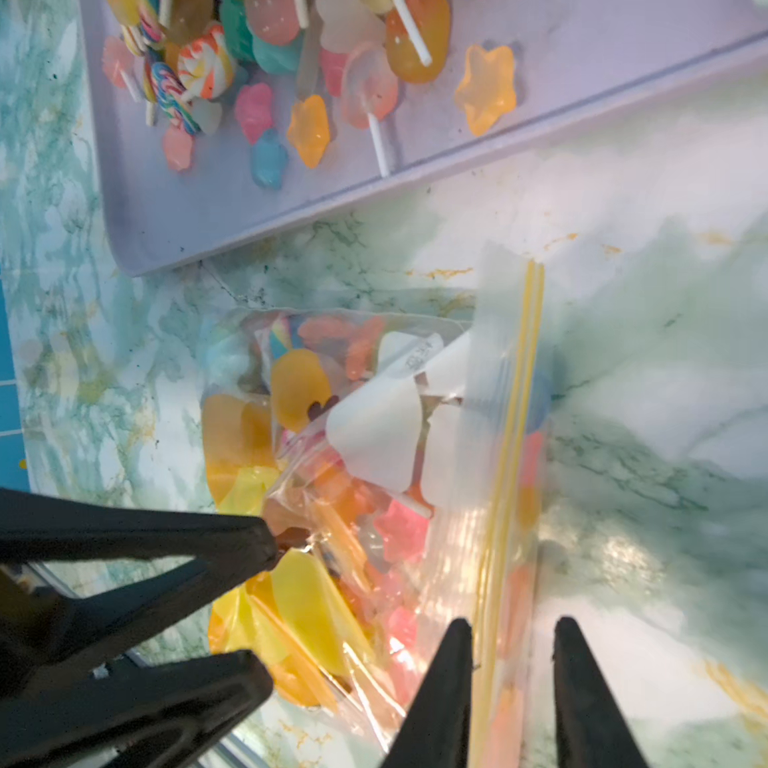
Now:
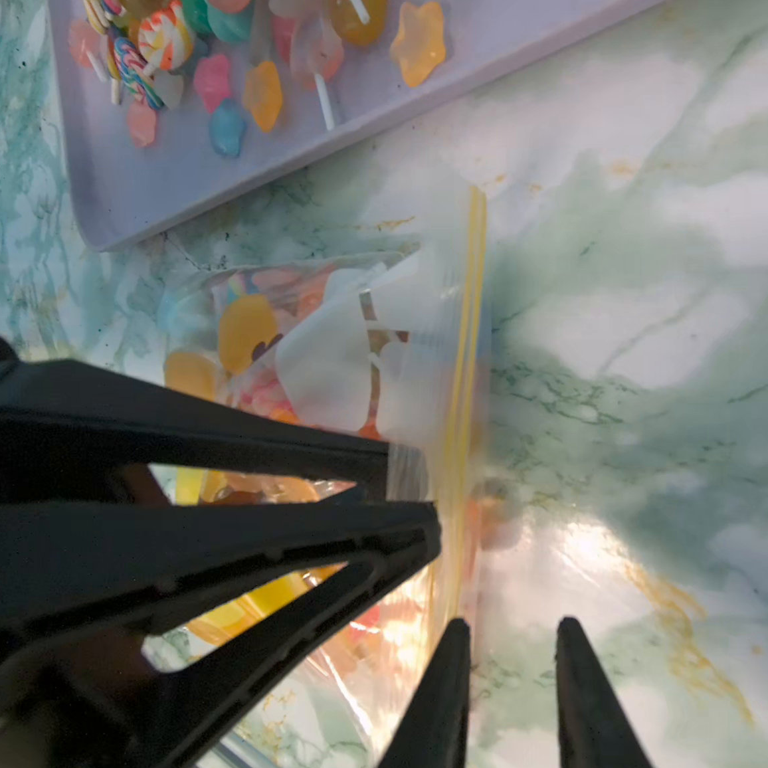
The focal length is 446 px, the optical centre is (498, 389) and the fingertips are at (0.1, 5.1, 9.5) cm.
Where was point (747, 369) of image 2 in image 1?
out of view
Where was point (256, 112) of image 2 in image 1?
[300, 147]
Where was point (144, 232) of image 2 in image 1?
[181, 261]
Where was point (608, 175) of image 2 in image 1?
[699, 244]
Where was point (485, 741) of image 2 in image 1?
out of view
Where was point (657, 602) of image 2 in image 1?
[742, 704]
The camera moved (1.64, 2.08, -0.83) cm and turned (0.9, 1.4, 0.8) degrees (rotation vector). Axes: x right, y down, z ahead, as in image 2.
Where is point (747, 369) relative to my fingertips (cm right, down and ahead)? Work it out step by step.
In image 1: out of view, so can't triangulate
Estimated depth ≈ 10.3 cm
Right of the camera = (x - centre x) * depth / focal length = (747 - 498) * 10.3 / 446 = 5.8 cm
Down from the camera = (y - centre y) * depth / focal length = (369 - 389) * 10.3 / 446 = -0.5 cm
From the fingertips = (right, down, depth) - fingertips = (5.8, -0.5, 10.3) - (0.1, 5.1, 9.5) = (5.7, -5.6, 0.8) cm
Is that point where the fingertips would close? no
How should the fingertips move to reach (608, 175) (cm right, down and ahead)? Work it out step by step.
In image 1: (699, 244)
Lens distortion: small
Without the rotation = (699, 244) rotated by (-0.9, -1.4, -0.8) degrees = (683, 251)
Disparity in y = 251 - 175 = 76 px
Pixels from centre = 251 - 389 = -138 px
Depth = (focal length * move down - pixels from centre * move ahead) / disparity = (446 * 2.08 - (-138) * (-0.83)) / 76 = (927.68 - 114.54) / 76 = 813.14 / 76 = 10.7 cm
Right of the camera ≈ 2.6 cm
Down from the camera ≈ -4.8 cm
From the fingertips = (right, down, depth) - fingertips = (2.6, -4.8, 10.7) - (0.1, 5.1, 9.5) = (2.5, -9.9, 1.2) cm
Is that point where the fingertips would close? no
